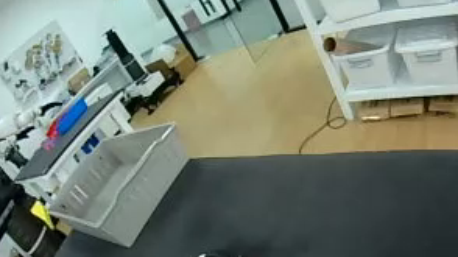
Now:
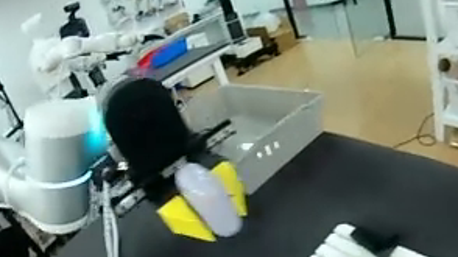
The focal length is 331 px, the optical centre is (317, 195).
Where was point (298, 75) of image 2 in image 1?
[204, 97]
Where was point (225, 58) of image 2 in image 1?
[130, 102]
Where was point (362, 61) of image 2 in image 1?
[262, 64]
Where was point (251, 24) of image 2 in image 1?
[149, 60]
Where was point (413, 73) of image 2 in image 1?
[313, 61]
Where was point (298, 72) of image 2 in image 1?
[204, 94]
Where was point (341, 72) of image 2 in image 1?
[243, 81]
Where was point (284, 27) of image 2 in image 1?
[181, 53]
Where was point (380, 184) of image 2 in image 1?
[237, 199]
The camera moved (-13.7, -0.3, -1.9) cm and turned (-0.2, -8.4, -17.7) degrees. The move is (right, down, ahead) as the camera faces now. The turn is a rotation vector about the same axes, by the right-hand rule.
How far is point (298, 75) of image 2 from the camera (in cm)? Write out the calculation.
Same point in image 1: (204, 97)
Lens distortion: too large to triangulate
Depth by eye ≈ 309.5 cm
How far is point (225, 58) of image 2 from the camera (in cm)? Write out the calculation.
Same point in image 1: (130, 102)
Lens distortion: too large to triangulate
Depth by eye ≈ 367.5 cm
